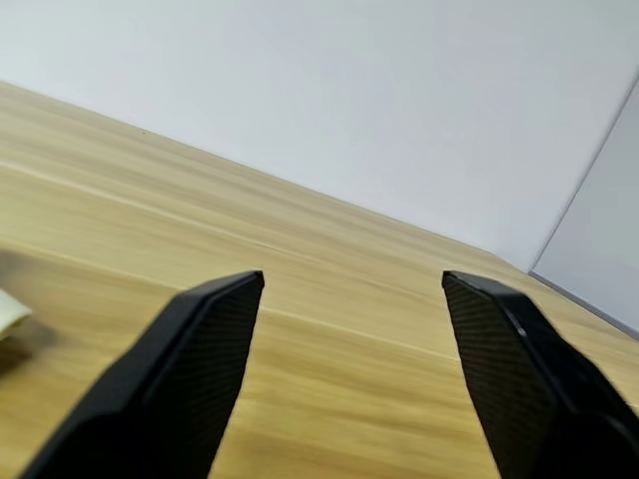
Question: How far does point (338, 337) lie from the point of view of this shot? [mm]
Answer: 196 millimeters.

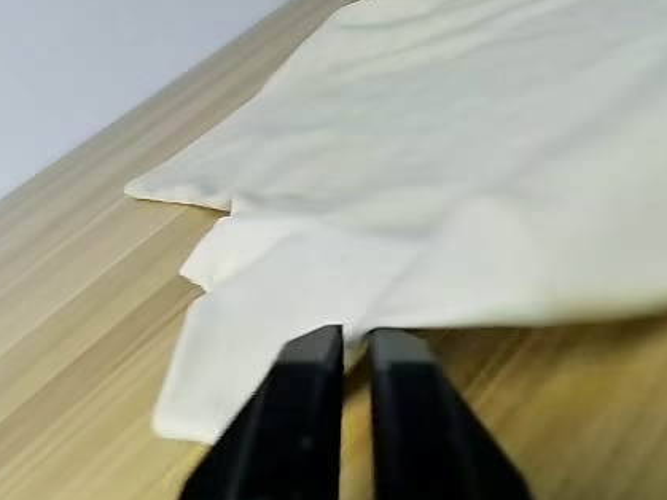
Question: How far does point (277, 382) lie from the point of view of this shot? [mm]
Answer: 72 millimeters.

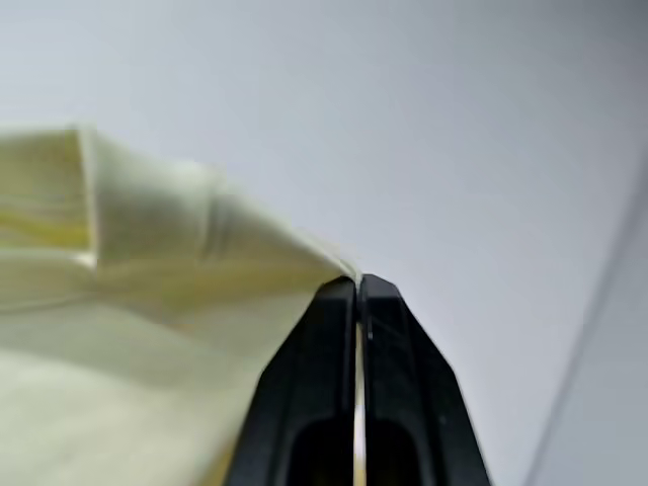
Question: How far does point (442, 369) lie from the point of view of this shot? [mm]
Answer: 62 millimeters.

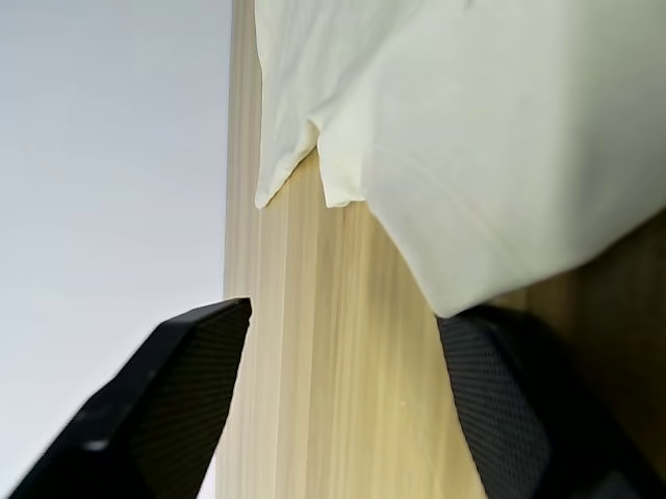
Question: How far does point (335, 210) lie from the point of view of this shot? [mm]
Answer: 175 millimeters.

